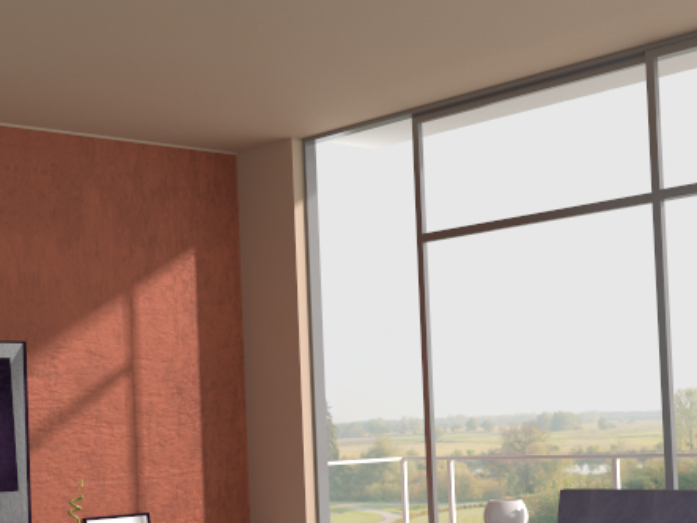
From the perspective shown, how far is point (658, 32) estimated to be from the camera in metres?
6.87

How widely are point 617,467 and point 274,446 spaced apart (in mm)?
2256

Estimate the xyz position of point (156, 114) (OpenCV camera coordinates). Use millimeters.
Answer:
(-1112, -847, 8202)

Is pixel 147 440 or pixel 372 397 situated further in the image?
pixel 372 397

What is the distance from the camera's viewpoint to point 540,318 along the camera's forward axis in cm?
2600

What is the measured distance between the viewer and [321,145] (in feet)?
86.0

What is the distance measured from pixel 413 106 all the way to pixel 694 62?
1.66 m

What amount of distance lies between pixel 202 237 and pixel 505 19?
3230mm

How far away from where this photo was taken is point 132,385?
866cm

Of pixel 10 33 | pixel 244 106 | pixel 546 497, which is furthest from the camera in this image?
pixel 546 497

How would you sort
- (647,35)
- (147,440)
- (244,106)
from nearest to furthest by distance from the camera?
(647,35) → (244,106) → (147,440)

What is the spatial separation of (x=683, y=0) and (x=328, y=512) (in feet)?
13.2

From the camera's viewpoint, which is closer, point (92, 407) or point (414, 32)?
point (414, 32)

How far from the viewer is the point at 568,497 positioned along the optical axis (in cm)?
676

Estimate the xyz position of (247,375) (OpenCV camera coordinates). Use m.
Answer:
(-0.67, 0.76, 9.23)

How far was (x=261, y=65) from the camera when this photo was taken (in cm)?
720

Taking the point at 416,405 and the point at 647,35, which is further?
the point at 416,405

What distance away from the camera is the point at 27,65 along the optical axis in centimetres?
704

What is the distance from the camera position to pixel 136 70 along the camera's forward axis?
23.6ft

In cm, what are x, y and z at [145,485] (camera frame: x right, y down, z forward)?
(-127, 140, 863)

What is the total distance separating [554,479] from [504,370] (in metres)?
2.22

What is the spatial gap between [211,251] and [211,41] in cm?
264

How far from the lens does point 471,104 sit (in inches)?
316
